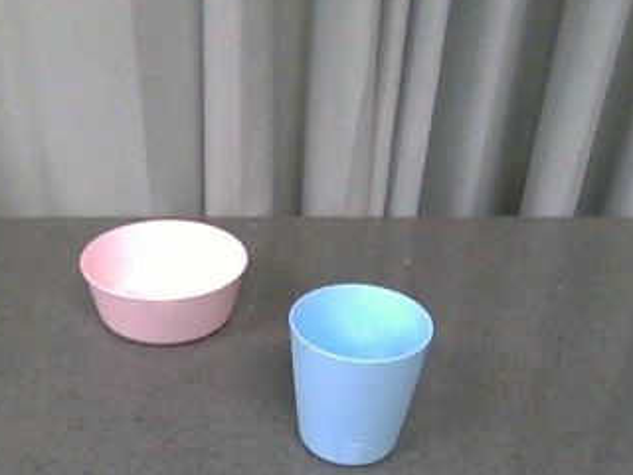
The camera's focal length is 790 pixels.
Question: Please tell me whether the pink bowl or the cup at x=361, y=337 is farther from the camera.
Answer: The pink bowl

Question: If I drew a straight line from the pink bowl at x=163, y=278 to the cup at x=361, y=337, how long would it be?
Answer: Roughly 21.6 cm

Question: Planning a pinch grasp on the cup at x=361, y=337: how wide is it?
Answer: Roughly 6.7 cm

Question: How big is the cup at x=361, y=337 along its longest side?
Answer: Roughly 10.6 cm

